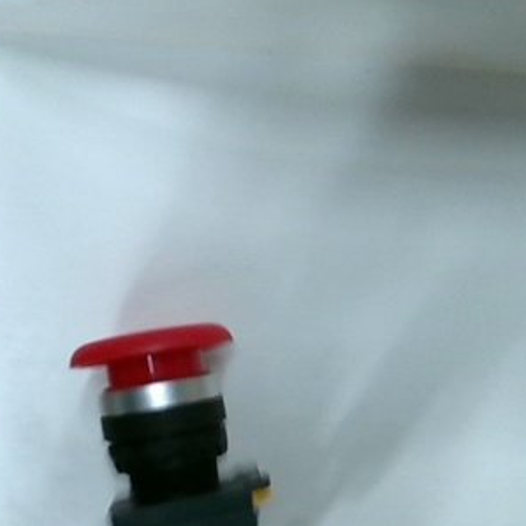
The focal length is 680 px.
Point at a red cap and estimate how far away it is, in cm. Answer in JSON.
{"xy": [155, 356], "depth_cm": 15.6}
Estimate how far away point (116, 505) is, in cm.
16.0
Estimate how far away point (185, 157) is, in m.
0.172
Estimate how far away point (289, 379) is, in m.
0.185
